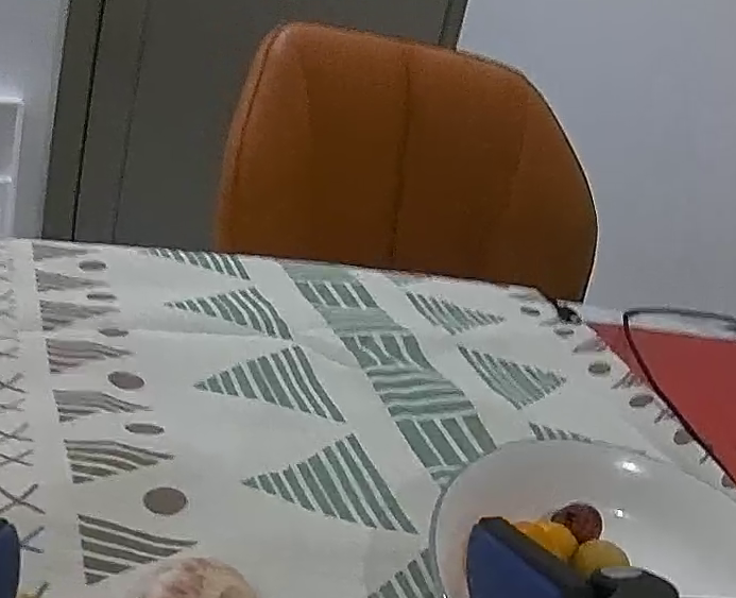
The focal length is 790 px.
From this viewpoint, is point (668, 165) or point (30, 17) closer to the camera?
point (668, 165)

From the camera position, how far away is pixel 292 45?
2.515 feet

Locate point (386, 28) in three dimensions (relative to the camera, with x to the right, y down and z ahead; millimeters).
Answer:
(53, -614, 1726)

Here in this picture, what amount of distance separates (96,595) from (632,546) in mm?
246

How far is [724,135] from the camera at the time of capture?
107.6 cm

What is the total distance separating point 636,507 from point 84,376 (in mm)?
283

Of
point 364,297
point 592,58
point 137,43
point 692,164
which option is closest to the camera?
point 364,297

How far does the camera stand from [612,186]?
4.322 ft

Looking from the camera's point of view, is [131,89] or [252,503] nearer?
[252,503]

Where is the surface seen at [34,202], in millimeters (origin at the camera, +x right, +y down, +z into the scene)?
(-716, -217, 1597)

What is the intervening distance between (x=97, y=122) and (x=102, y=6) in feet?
0.830

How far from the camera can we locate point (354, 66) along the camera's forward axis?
2.673 ft

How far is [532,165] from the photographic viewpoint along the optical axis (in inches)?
35.60

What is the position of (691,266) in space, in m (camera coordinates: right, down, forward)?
(0.497, -0.054, 1.137)

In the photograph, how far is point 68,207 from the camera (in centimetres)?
164.5

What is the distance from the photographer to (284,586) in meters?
0.288

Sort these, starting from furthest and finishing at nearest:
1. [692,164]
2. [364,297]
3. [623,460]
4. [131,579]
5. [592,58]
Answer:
[592,58], [692,164], [364,297], [623,460], [131,579]

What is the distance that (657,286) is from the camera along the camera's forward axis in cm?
120.1

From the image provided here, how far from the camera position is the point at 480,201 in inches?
35.60

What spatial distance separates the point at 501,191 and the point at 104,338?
23.57 inches

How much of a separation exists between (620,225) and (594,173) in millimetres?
121

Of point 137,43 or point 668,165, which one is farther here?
point 137,43

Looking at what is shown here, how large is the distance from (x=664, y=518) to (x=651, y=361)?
0.269 meters
